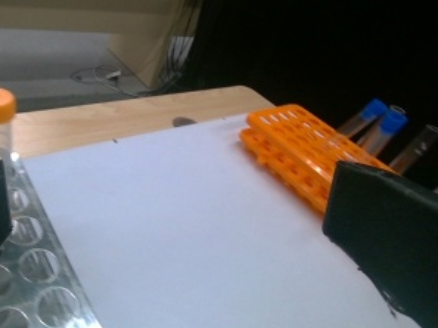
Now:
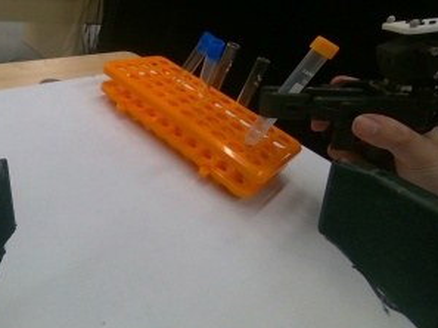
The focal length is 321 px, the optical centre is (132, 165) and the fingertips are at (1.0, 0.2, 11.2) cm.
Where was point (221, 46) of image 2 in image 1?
[403, 121]
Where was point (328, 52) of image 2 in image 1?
out of view
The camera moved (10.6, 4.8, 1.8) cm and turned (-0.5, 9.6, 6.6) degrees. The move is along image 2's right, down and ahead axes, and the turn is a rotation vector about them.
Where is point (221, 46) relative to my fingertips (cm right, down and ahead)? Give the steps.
In image 1: (403, 121)
Lens distortion: small
With the camera's turn undone = (403, 121) rotated by (0.5, -9.6, -6.6) degrees = (316, 99)
Disparity in x = 316 − 221 = 95 px
Pixels from centre = 316 − 132 = 184 px
Depth = (focal length × move right − pixels from centre × move ahead) / disparity = (321 × 10.6 − 184 × 1.8) / 95 = (3402.6 − 331.2) / 95 = 3071.4 / 95 = 32.3 cm
Right of the camera = (x − centre x) × depth / focal length = (221 − 132) × 32.3 / 321 = 9.0 cm
Down from the camera = (y − centre y) × depth / focal length = (46 − 165) × 32.3 / 321 = -12.0 cm
From the fingertips = (right, down, depth) − fingertips = (9.0, -12.0, 32.3) − (1.0, 0.2, 11.2) = (8.0, -12.2, 21.1) cm
Would the fingertips close on that exact spot? no
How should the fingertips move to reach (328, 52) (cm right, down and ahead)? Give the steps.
In image 1: out of view, so can't triangulate
Estimated depth ≈ 26.5 cm
Right of the camera = (x − centre x) × depth / focal length = (328 − 132) × 26.5 / 321 = 16.2 cm
Down from the camera = (y − centre y) × depth / focal length = (52 − 165) × 26.5 / 321 = -9.3 cm
From the fingertips = (right, down, depth) − fingertips = (16.2, -9.3, 26.5) − (1.0, 0.2, 11.2) = (15.2, -9.5, 15.3) cm
Would the fingertips close on that exact spot? no
